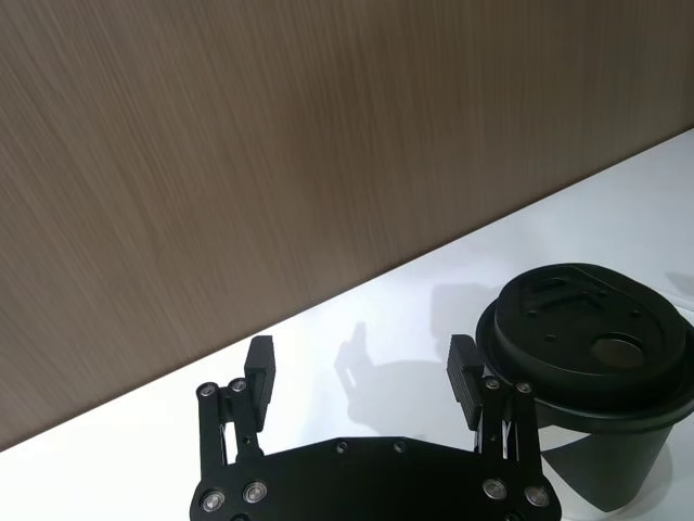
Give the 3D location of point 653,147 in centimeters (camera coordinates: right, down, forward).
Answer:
(41.5, -15.6, 57.0)

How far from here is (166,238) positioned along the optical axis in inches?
13.16

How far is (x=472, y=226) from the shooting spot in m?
0.48

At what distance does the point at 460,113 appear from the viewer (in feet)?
1.35

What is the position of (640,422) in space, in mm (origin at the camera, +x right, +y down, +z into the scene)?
(103, 56, 148)

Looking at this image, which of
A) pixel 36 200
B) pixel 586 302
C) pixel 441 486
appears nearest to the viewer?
pixel 441 486

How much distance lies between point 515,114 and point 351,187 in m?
0.20

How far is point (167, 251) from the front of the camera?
1.111 feet

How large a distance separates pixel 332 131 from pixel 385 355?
0.625ft

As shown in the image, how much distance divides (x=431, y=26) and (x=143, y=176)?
267 millimetres

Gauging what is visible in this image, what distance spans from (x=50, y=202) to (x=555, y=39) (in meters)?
0.47

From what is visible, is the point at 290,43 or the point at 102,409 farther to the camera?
the point at 102,409

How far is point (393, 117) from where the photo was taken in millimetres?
382

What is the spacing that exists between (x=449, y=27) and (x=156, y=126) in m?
0.26

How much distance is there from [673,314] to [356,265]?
28.6 cm

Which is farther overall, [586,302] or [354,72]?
[354,72]

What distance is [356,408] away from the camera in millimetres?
299

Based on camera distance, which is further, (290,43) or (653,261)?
(653,261)

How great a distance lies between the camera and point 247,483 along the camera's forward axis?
11.1cm

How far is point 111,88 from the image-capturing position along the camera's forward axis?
0.28m

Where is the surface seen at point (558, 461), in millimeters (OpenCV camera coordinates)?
(99, 92, 196)

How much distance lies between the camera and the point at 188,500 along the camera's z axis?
10.55 inches

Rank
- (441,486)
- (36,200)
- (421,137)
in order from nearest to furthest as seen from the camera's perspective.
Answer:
1. (441,486)
2. (36,200)
3. (421,137)
